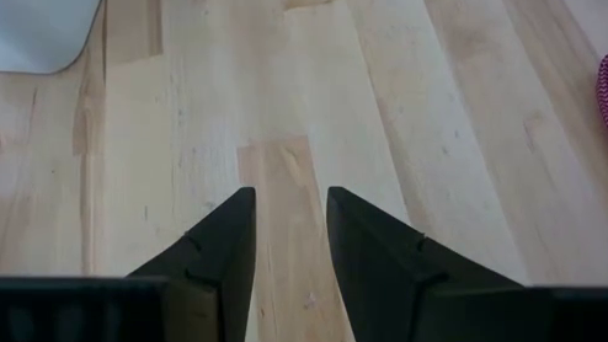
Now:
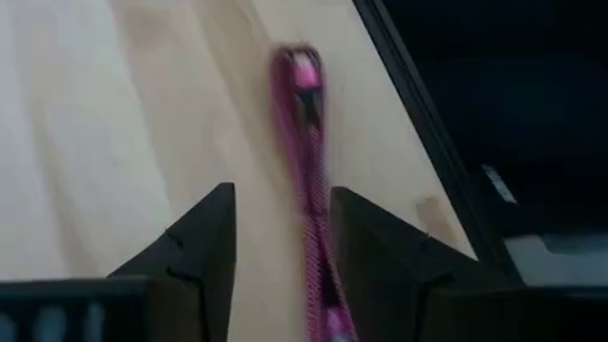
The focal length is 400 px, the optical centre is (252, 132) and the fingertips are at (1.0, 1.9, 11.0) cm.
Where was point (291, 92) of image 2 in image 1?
out of view
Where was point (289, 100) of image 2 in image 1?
out of view
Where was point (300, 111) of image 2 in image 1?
out of view
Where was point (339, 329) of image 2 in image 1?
out of view
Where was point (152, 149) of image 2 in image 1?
[477, 144]
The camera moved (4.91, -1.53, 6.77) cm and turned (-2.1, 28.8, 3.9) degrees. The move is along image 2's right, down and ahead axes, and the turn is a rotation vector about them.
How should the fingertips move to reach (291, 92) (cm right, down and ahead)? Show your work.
Match in image 1: out of view, so can't triangulate
Depth by eye: about 19.8 cm
Right of the camera = (x - centre x) * depth / focal length = (291 - 252) * 19.8 / 400 = 1.9 cm
Down from the camera = (y - centre y) * depth / focal length = (92 - 132) * 19.8 / 400 = -2.0 cm
Offset = (right, down, depth) - fingertips = (1.9, -2.0, 19.8) - (1.0, 1.9, 11.0) = (0.9, -3.9, 8.8) cm
Between the fingers? no
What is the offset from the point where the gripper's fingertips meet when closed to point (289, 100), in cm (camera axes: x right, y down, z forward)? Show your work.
Match in image 1: out of view, so can't triangulate
Depth by eye: about 19.8 cm
Right of the camera = (x - centre x) * depth / focal length = (289 - 252) * 19.8 / 400 = 1.8 cm
Down from the camera = (y - centre y) * depth / focal length = (100 - 132) * 19.8 / 400 = -1.6 cm
Offset = (right, down, depth) - fingertips = (1.8, -1.6, 19.8) - (1.0, 1.9, 11.0) = (0.8, -3.5, 8.8) cm
Between the fingers? no
